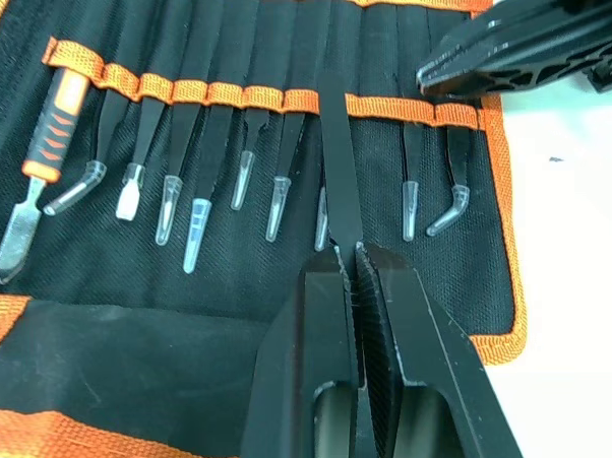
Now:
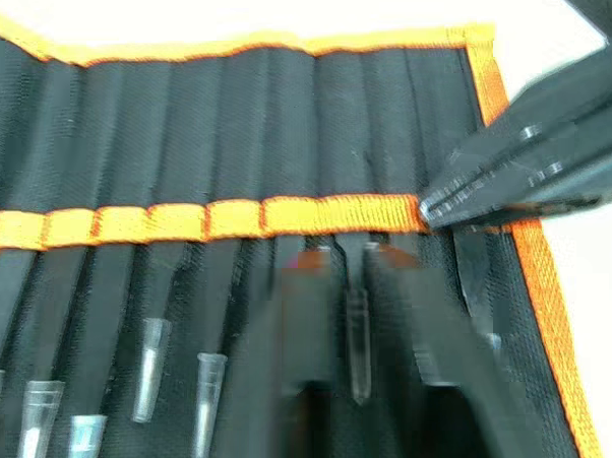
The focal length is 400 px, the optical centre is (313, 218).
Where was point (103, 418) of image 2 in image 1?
[210, 204]
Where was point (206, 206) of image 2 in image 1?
[284, 92]
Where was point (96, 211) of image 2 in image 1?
[207, 84]
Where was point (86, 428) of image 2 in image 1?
[199, 206]
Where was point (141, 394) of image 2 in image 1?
[233, 194]
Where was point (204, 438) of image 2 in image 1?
[275, 222]
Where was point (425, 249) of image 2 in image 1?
[426, 135]
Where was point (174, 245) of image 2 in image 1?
[261, 111]
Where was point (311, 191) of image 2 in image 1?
[355, 92]
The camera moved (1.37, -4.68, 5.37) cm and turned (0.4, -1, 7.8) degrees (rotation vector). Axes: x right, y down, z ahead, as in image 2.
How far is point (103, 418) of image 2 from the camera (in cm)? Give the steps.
Same point in image 1: (210, 204)
Lens distortion: small
Corrected for the turn = (210, 204) rotated by (-0.4, 1, -7.8) degrees = (217, 220)
Shift in y = 220 − 418 = -198 px
Pixels from centre = 220 − 218 = 2 px
Depth = (focal length × move down − pixels from centre × move ahead) ÷ shift = (400 × (-4.68) − 2 × 5.37) ÷ (-198) = (-1872 − 10.74) ÷ (-198) = -1882.74 ÷ (-198) = 9.5 cm
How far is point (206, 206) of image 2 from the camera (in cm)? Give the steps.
Same point in image 1: (284, 92)
Lens distortion: small
Corrected for the turn = (284, 92) rotated by (-0.4, 1, -7.8) degrees = (274, 100)
Shift in y = 100 − 206 = -106 px
Pixels from centre = 100 − 218 = -118 px
Depth = (focal length × move down − pixels from centre × move ahead) ÷ shift = (400 × (-4.68) − (-118) × 5.37) ÷ (-106) = (-1872 − (-633.66)) ÷ (-106) = -1238.34 ÷ (-106) = 11.7 cm
